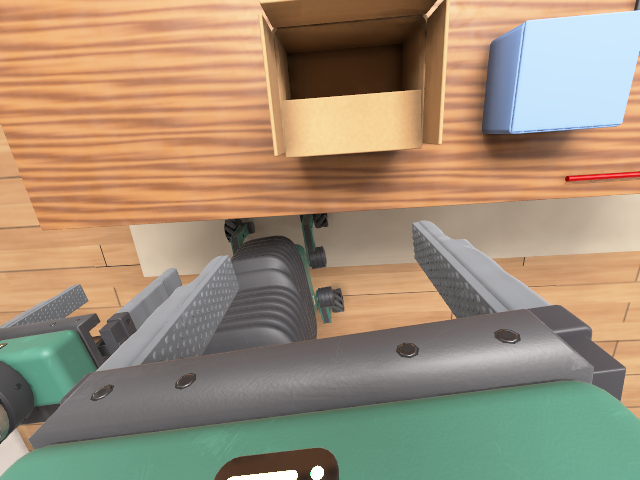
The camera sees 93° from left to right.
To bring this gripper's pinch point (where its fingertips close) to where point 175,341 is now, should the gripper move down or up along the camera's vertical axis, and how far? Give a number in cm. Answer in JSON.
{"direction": "down", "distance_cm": 2.9}

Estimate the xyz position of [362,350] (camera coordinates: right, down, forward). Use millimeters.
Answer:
(9, 25, 68)

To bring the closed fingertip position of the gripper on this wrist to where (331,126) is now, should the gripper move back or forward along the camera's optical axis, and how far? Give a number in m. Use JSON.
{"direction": "forward", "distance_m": 0.284}

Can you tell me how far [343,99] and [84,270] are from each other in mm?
1750

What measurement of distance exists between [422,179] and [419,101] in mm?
201

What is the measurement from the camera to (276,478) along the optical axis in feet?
0.14

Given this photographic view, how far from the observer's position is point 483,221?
1446 millimetres

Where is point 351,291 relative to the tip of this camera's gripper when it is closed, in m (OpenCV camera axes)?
(0.165, 0.261, 1.409)

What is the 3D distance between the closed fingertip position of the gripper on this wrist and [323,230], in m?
1.30

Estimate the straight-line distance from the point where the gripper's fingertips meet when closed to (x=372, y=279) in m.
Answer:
1.42

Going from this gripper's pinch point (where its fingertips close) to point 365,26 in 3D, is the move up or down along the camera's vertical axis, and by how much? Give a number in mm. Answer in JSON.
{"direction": "up", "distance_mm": 320}

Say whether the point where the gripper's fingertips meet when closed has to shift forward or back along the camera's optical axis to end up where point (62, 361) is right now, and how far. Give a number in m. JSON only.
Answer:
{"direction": "forward", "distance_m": 0.027}

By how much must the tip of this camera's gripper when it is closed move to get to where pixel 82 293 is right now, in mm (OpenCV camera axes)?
(-285, 54, 177)

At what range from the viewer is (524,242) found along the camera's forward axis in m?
1.48

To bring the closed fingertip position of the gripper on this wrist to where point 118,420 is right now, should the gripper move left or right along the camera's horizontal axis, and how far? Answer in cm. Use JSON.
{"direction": "left", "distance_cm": 4.2}

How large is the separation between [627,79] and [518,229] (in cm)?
111.4

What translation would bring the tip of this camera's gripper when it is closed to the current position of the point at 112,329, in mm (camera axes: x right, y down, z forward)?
(-167, 61, 57)

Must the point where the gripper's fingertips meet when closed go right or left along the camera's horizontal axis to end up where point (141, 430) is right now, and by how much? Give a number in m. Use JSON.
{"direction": "left", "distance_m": 0.037}

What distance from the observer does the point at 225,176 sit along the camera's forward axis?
0.64 meters

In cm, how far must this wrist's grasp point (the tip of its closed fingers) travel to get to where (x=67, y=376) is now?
20.2
